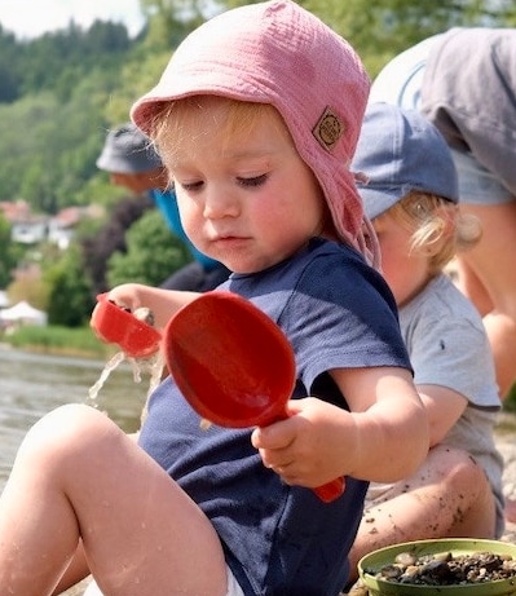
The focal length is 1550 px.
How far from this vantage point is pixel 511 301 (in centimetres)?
481

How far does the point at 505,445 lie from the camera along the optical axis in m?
9.65

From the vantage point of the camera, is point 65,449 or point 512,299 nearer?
point 65,449

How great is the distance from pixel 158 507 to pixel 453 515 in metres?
1.29

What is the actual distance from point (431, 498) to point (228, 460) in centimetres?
106

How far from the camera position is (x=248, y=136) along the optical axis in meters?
2.55

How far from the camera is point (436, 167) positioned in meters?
3.76

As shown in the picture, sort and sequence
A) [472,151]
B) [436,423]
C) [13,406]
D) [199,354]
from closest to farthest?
[199,354], [436,423], [472,151], [13,406]

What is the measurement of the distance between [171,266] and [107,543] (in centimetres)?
4662

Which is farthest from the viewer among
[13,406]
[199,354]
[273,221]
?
[13,406]

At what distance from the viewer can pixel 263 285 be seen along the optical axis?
2.61 metres

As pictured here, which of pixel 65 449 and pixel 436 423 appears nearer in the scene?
pixel 65 449

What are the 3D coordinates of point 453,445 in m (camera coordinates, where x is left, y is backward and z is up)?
(-0.45, -3.63, -0.34)

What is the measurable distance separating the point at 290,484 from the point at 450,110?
8.25 ft

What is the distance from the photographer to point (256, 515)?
255cm

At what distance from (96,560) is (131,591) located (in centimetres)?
8

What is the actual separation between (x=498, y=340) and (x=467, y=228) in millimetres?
947

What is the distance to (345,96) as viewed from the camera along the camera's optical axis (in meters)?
2.67

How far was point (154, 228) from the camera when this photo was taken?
4944cm

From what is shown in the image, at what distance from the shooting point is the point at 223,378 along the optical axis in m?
2.17

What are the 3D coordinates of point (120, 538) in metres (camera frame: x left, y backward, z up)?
(0.21, -2.45, -0.38)

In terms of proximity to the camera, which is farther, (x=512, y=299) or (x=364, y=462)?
(x=512, y=299)

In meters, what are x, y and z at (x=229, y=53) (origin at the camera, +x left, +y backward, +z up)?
(0.05, -2.57, 0.41)
